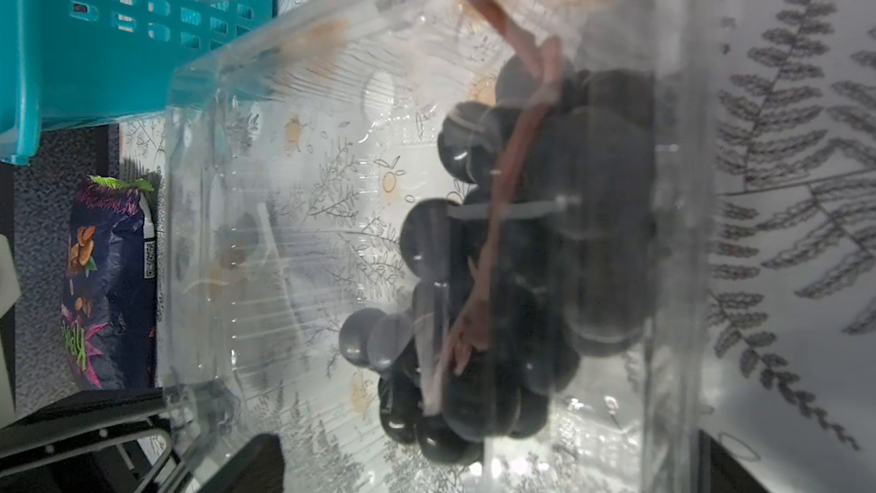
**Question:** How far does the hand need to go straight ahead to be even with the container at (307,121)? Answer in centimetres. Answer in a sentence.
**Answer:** The forward offset of the container at (307,121) from the gripper's fingertips along the tool axis is 16.6 cm.

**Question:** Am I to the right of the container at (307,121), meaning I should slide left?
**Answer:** Yes.

